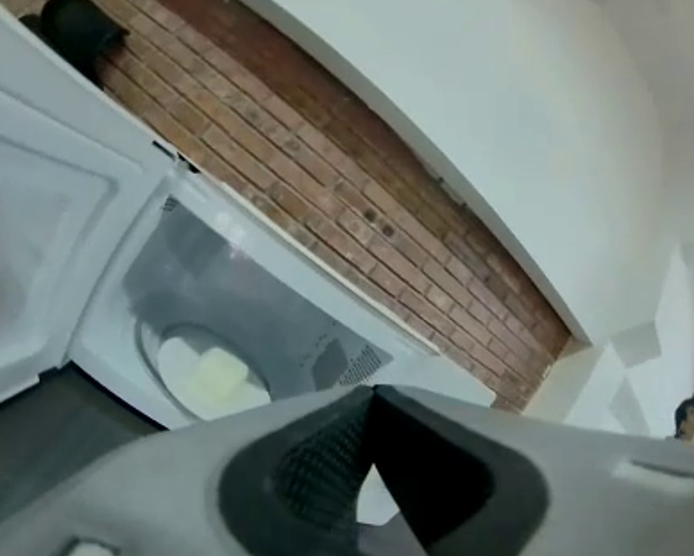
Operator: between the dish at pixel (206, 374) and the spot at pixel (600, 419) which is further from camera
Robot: spot at pixel (600, 419)
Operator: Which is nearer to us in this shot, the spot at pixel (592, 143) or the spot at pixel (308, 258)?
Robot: spot at pixel (308, 258)
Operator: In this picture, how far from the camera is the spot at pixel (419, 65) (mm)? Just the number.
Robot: 583
